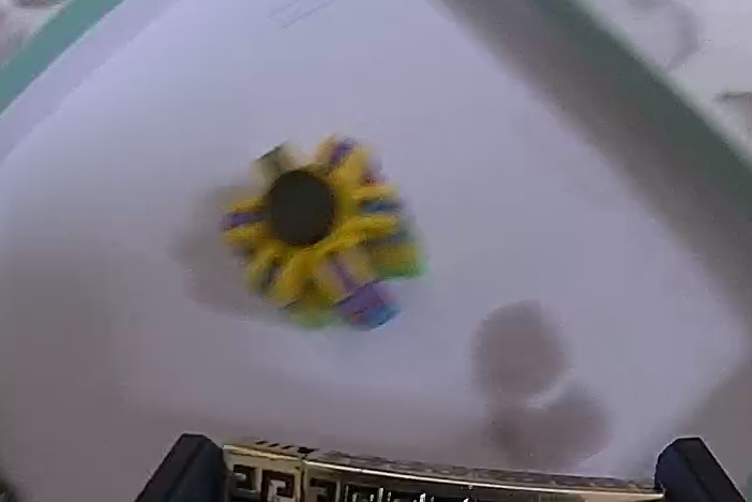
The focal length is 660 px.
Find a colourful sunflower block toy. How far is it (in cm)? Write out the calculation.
Pixel: (322, 236)
Endpoints: (247, 278), (400, 198)
Size in pixels = sqrt((400 - 247)^2 + (278 - 198)^2) = 173 px
Real size ≈ 3.6 cm
Distance = focal length * real size / size in pixels = 660 * 3.6 / 173 = 13.7 cm
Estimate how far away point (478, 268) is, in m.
0.169
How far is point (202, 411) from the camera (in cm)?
16.8
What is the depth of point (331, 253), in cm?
13.2
